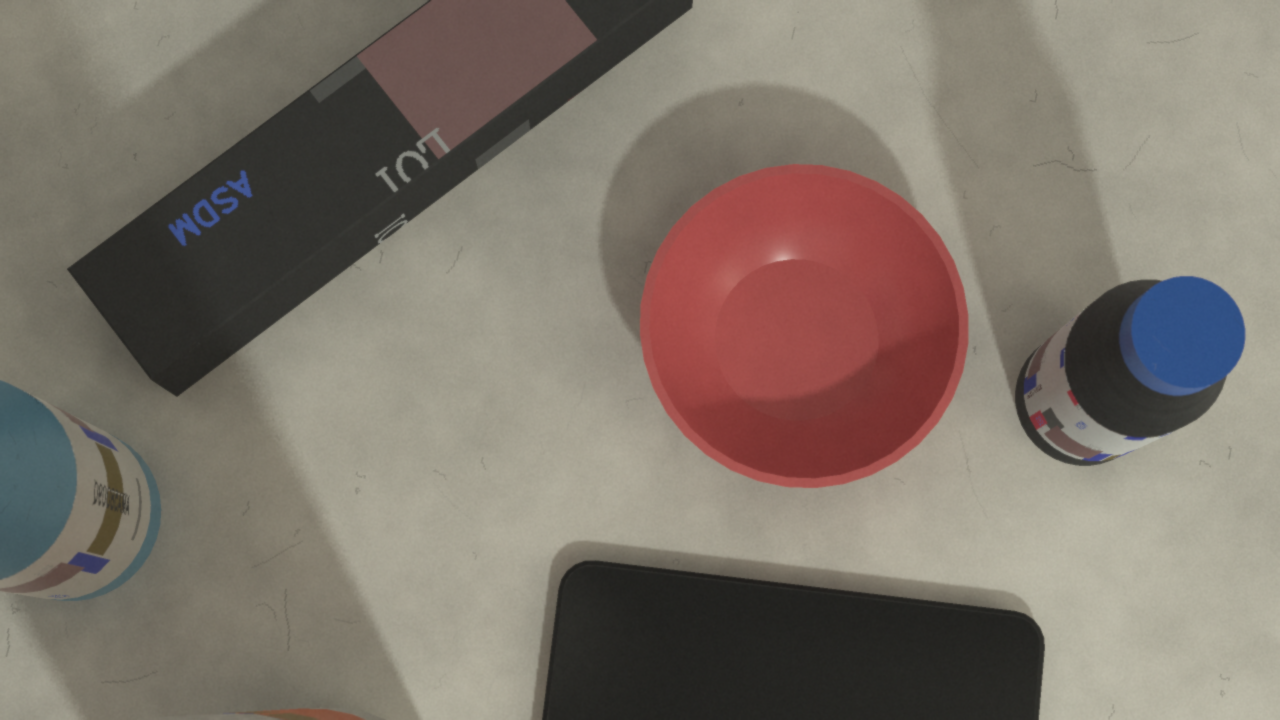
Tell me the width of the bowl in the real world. 101 millimetres
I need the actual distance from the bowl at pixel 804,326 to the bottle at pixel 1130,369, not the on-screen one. 136 millimetres
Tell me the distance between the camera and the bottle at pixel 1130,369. 537 millimetres
